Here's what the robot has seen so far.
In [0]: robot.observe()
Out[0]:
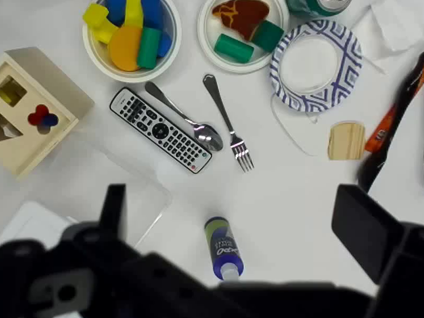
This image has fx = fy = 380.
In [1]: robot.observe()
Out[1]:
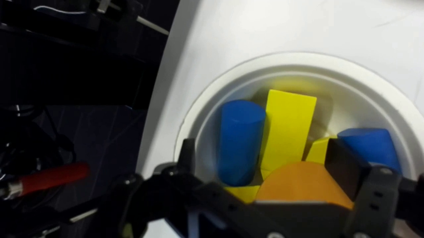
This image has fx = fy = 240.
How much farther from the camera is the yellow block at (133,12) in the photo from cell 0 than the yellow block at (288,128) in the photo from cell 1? 44.2 cm
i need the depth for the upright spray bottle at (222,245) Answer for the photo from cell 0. 64.6 cm
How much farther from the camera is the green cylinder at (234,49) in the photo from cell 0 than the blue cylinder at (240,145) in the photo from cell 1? 48.0 cm
